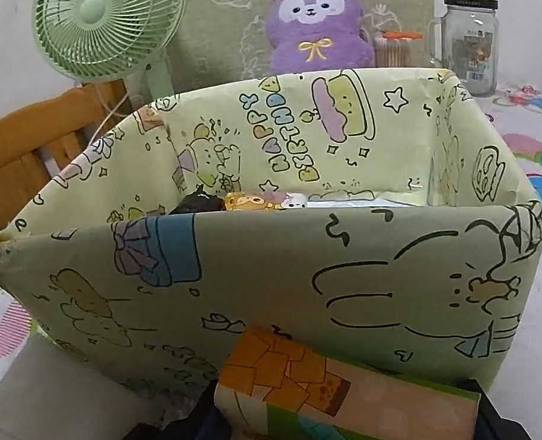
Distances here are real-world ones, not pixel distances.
distance between point x=200, y=155 and point x=411, y=64	0.40 meters
camera depth of point x=120, y=350	0.14 meters
sensor-to-colourful tissue pack seen at x=346, y=413 distance	0.08 meters
real distance the colourful tissue pack seen at x=346, y=413 to the yellow cartoon-print fabric bin seen at x=287, y=270	0.04 meters
